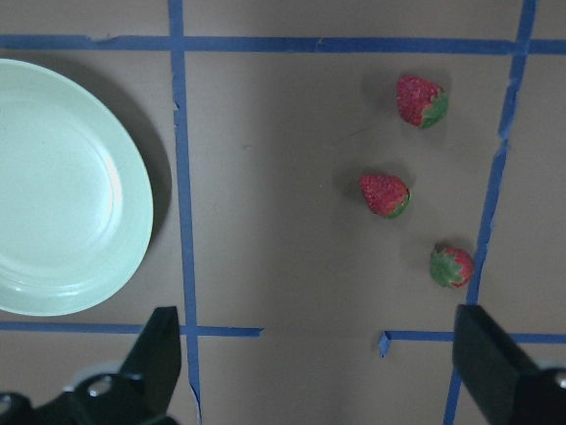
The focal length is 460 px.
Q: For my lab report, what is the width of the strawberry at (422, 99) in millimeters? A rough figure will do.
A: About 33 millimetres.
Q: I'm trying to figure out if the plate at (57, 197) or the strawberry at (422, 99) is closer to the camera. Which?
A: The strawberry, by the look of it.
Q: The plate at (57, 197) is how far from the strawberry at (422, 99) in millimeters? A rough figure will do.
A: approx 278 millimetres
